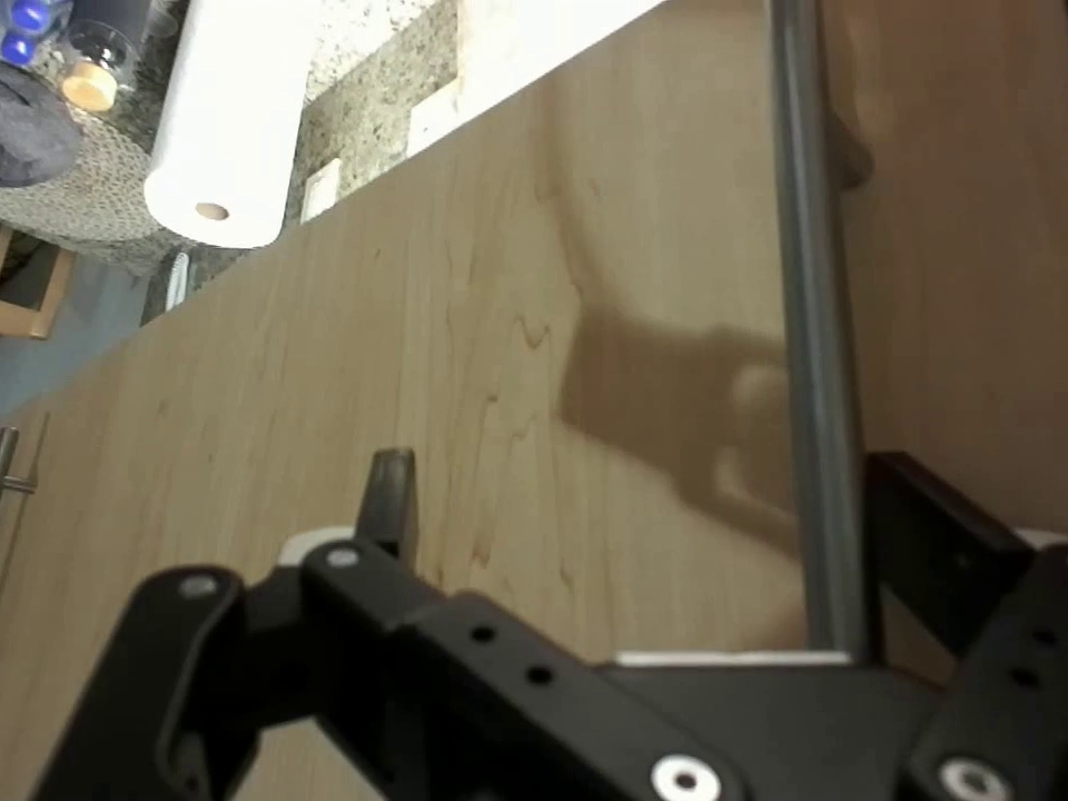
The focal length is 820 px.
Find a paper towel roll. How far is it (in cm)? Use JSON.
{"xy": [224, 148], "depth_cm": 92.7}
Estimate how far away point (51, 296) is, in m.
1.615
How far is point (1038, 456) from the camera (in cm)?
14.8
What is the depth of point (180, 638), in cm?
9.7
